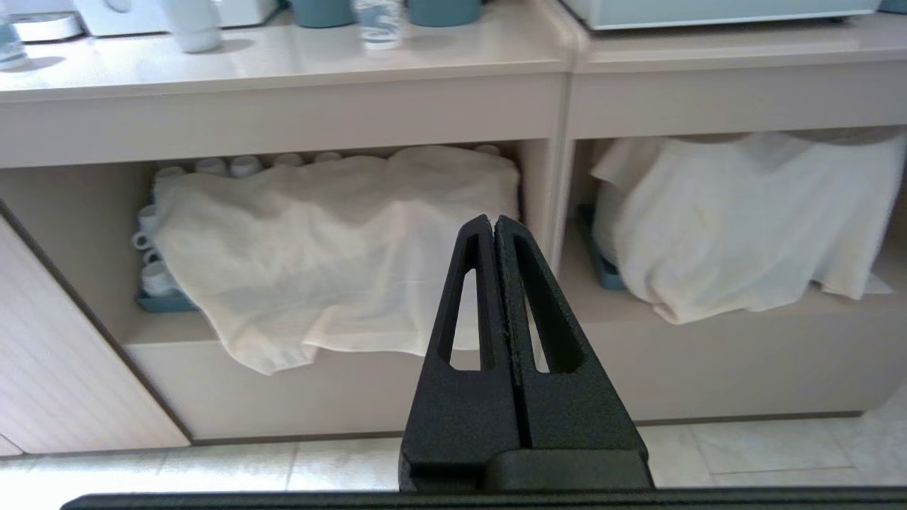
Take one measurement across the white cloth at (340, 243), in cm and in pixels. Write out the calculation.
Physical size ~ 37.7 cm
Opposite edges: (331, 161), (354, 351)
Size in the image = sqrt((354 - 331)**2 + (351 - 161)**2) = 191 px
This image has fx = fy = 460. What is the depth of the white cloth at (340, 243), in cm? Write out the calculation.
Depth = focal length * physical size / size in the image = 460 * 37.7 / 191 = 90.8 cm
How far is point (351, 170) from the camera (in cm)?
92.2
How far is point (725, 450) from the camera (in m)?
1.089
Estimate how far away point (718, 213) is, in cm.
82.6
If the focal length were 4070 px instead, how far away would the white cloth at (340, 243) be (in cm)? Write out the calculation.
Depth = focal length * physical size / size in the image = 4070 * 37.7 / 191 = 803.3 cm
